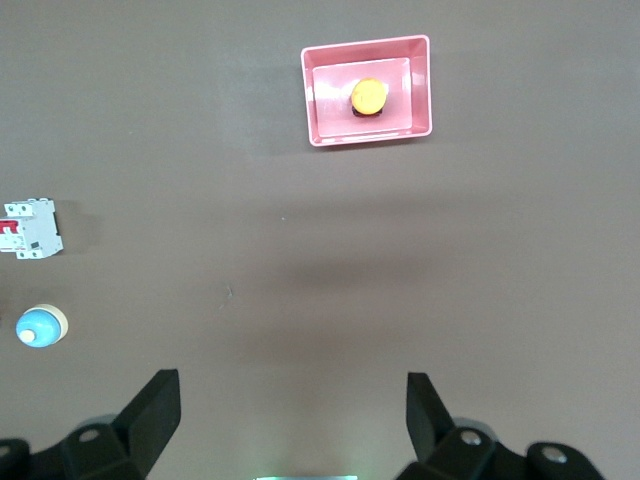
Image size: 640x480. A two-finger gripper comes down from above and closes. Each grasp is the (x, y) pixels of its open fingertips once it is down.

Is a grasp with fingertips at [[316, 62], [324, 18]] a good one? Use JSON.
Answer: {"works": false, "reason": "off_balance"}

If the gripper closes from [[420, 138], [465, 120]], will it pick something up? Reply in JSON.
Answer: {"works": false, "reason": "finger_hits_object"}

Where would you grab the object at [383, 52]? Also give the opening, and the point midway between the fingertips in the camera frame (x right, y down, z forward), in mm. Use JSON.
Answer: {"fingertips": [[384, 29], [389, 65]], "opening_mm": 40, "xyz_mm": [76, -229, 455]}

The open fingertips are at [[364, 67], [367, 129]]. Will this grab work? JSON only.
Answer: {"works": true}

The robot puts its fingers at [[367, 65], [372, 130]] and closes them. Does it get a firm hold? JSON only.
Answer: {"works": true}

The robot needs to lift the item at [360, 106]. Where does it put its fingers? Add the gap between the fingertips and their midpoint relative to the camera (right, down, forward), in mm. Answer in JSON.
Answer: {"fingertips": [[348, 81], [384, 116]], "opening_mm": 59, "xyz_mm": [52, -169, 458]}

